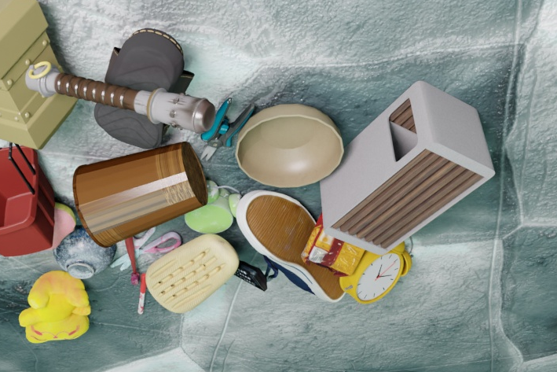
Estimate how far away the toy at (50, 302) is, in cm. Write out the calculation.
Edge pixels: (54, 270), (54, 341)
Physical size parallel to the image plane: about 13.7 cm
Size in pixels = 341 - 270 = 71 px
Focal length: about 720 px
Distance = focal length * physical size / size in pixels = 720 * 13.7 / 71 = 138.9 cm
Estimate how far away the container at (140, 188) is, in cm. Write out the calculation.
Edge pixels: (76, 210), (206, 180)
Physical size parallel to the image plane: about 20.0 cm
Size in pixels = sqrt((206 - 76)^2 + (210 - 180)^2) = 133 px
Distance = focal length * physical size / size in pixels = 720 * 20.0 / 133 = 108.3 cm
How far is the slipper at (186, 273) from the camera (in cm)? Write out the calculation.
Edge pixels: (154, 299), (230, 244)
Physical size parallel to the image plane: about 16.5 cm
Size in pixels = sqrt((230 - 154)^2 + (299 - 244)^2) = 94 px
Distance = focal length * physical size / size in pixels = 720 * 16.5 / 94 = 126.4 cm
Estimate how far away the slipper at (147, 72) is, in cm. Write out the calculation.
Edge pixels: (160, 30), (120, 141)
Physical size parallel to the image plane: about 15.6 cm
Size in pixels = sqrt((160 - 120)^2 + (141 - 30)^2) = 118 px
Distance = focal length * physical size / size in pixels = 720 * 15.6 / 118 = 95.2 cm
